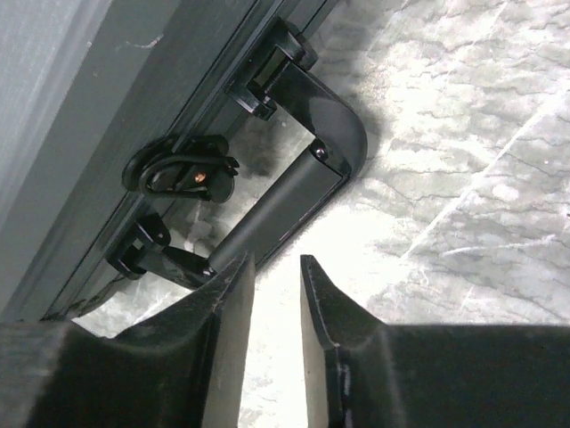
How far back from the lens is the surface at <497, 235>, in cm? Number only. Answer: 17.0
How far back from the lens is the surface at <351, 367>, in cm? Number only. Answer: 4.4
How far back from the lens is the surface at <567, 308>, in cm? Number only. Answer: 16.4
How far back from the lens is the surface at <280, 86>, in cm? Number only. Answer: 15.5
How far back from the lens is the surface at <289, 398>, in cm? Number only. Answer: 24.0
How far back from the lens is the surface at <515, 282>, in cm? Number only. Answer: 17.1
